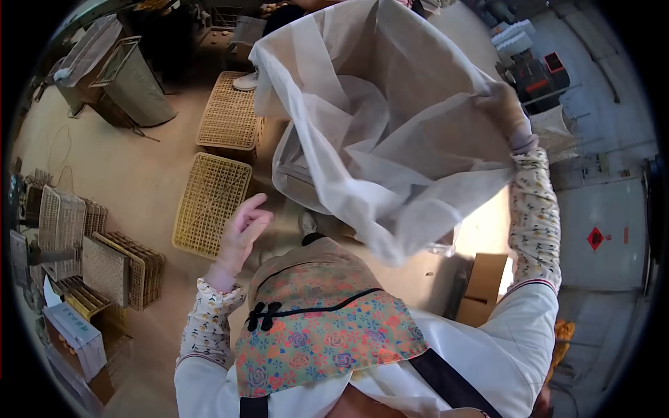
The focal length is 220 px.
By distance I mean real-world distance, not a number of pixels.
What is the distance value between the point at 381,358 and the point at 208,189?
3.721ft

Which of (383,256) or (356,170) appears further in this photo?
(356,170)

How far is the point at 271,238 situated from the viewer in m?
1.299

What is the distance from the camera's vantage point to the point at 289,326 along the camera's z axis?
0.779 feet

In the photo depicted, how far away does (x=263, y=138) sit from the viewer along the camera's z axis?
129.7cm

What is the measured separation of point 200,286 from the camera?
0.288 meters

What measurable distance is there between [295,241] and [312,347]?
1.216 metres

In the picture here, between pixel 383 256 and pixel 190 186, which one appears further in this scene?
pixel 190 186

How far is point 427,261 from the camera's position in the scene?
1.777m

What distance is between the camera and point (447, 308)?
1.903 meters

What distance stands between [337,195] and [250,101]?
1.148 meters

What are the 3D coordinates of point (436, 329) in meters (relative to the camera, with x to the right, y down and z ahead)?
(0.127, 0.151, 0.218)

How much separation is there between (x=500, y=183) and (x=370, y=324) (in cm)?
28.3

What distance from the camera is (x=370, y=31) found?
0.379m

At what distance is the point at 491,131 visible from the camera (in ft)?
0.906

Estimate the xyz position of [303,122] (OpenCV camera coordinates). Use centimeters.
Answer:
(-4.2, -11.5, 26.8)

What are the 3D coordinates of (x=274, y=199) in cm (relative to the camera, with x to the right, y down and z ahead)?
(-42.1, -6.7, 144.8)

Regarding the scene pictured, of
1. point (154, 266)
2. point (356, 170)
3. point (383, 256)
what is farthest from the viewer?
point (154, 266)

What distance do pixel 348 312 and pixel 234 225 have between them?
0.227m

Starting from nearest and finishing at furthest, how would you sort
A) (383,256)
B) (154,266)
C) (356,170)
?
(383,256) < (356,170) < (154,266)

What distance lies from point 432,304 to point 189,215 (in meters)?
2.186

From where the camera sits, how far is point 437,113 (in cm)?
37.4
